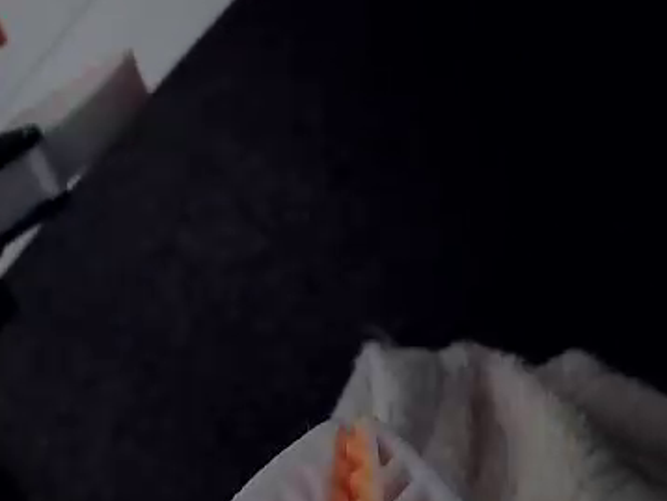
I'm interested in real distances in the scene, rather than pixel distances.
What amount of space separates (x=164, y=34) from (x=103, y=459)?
25.7cm

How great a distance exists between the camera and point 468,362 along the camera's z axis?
0.821 ft

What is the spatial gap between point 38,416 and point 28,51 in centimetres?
34.3

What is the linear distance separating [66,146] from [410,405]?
3.91 inches

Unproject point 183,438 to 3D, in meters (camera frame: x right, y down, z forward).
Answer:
(-0.051, 0.064, 0.343)

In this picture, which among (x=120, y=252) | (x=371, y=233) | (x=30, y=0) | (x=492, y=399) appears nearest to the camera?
(x=492, y=399)

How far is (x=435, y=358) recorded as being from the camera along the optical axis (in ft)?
0.85

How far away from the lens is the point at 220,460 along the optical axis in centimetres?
32.7

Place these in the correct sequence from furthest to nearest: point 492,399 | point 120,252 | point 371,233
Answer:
point 120,252 → point 371,233 → point 492,399

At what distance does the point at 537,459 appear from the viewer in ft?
0.69

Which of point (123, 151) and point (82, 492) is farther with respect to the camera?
point (123, 151)

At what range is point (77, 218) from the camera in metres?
0.47

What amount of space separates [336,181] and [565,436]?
0.558 feet

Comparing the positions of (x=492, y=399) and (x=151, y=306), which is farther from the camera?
(x=151, y=306)

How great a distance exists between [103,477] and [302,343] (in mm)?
97

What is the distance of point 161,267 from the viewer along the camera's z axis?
40.4cm

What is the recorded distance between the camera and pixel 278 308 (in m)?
0.35

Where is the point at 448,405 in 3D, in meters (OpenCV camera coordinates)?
(0.026, 0.036, 0.236)

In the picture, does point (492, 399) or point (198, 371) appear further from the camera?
point (198, 371)

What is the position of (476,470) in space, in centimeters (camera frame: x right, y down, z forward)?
(3.1, 4.7, 21.7)

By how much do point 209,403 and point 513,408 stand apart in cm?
14.8

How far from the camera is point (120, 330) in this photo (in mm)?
401

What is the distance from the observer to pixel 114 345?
15.70 inches
